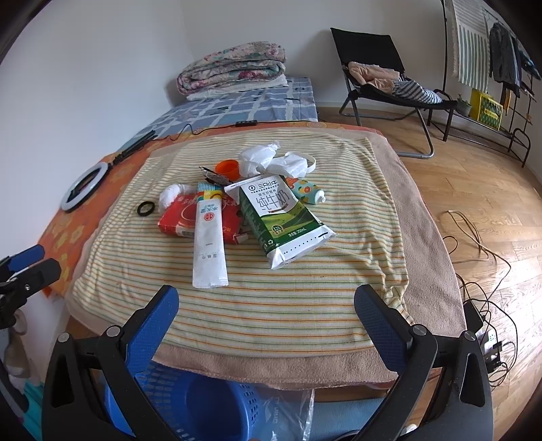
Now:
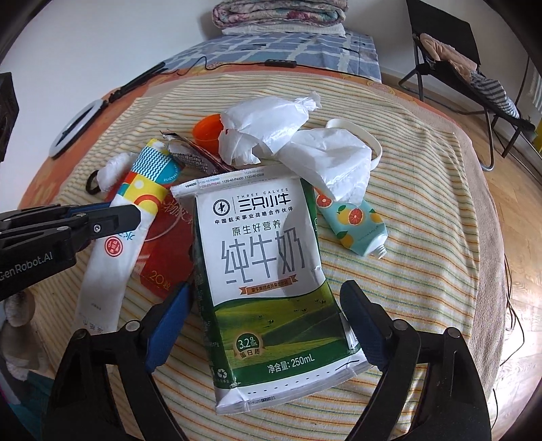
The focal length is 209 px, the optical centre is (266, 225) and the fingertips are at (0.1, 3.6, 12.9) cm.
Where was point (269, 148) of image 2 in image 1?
[263, 166]
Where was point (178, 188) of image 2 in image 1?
[228, 187]
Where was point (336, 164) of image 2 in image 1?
[291, 166]
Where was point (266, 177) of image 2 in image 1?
[265, 176]
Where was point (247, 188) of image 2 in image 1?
[259, 180]
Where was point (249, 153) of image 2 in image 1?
[255, 170]
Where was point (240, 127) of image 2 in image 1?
[249, 159]
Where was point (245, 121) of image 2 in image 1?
[251, 157]
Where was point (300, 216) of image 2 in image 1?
[282, 186]
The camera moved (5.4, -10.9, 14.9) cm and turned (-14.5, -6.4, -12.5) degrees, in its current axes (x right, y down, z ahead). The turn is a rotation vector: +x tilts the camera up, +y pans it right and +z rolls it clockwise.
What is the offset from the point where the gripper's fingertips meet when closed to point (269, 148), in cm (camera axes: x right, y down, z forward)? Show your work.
In image 1: (263, 166)
Lens distortion: small
With the camera's turn undone = (263, 166) rotated by (14.5, 6.4, 12.5) degrees = (308, 106)
Parallax in y = 106 - 148 = -42 px
Pixels from centre = 106 - 225 = -119 px
Depth = (focal length * move down - pixels from centre * move ahead) / parallax = (209 * (-10.9) - (-119) * 14.9) / (-42) = (-2278.1 - (-1773.1)) / (-42) = -505 / (-42) = 12.0 cm
Right of the camera ≈ 0.2 cm
Down from the camera ≈ -4.7 cm
From the fingertips = (right, down, depth) - fingertips = (0.2, -4.7, 12.0) - (0.1, 3.6, 12.9) = (0.1, -8.3, -0.9) cm
Is that point where the fingertips would close? no
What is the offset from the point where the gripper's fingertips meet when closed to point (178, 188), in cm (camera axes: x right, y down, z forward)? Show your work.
In image 1: (228, 187)
Lens distortion: small
With the camera's turn undone = (228, 187) rotated by (14.5, 6.4, 12.5) degrees = (265, 124)
Parallax in x = 265 - 178 = 87 px
Pixels from centre = 265 - 266 = -1 px
Depth = (focal length * move right - pixels from centre * move ahead) / parallax = (209 * 5.4 - (-1) * 14.9) / 87 = (1128.6 - (-14.9)) / 87 = 1143.5 / 87 = 13.1 cm
Right of the camera ≈ -6.0 cm
Down from the camera ≈ -2.5 cm
From the fingertips = (right, down, depth) - fingertips = (-6.0, -2.5, 13.1) - (0.1, 3.6, 12.9) = (-6.1, -6.1, 0.2) cm
Is that point where the fingertips would close? no
